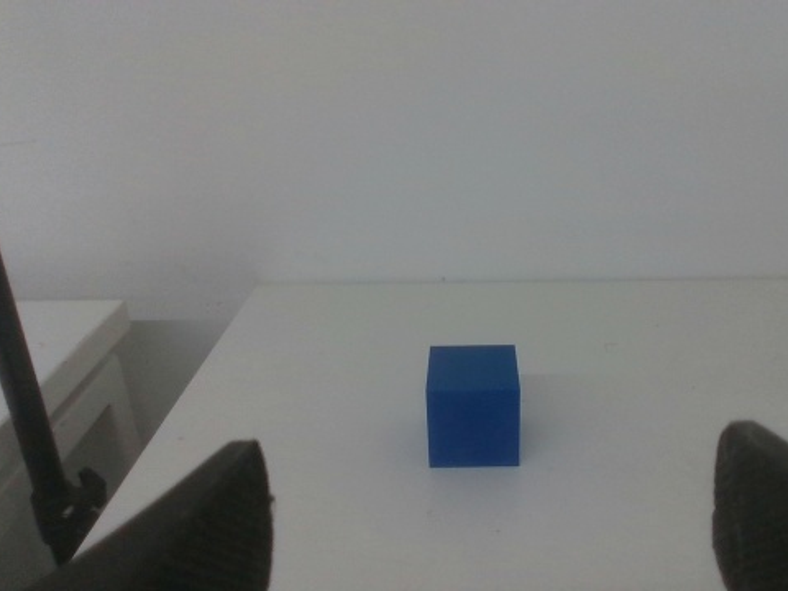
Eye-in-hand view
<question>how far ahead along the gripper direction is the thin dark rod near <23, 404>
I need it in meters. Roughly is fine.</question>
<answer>0.30</answer>
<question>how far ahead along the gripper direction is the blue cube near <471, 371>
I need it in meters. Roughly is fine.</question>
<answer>0.27</answer>
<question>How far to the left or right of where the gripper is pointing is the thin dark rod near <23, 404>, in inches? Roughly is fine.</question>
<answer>11 left</answer>
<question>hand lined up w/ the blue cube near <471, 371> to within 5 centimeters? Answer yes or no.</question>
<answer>no</answer>
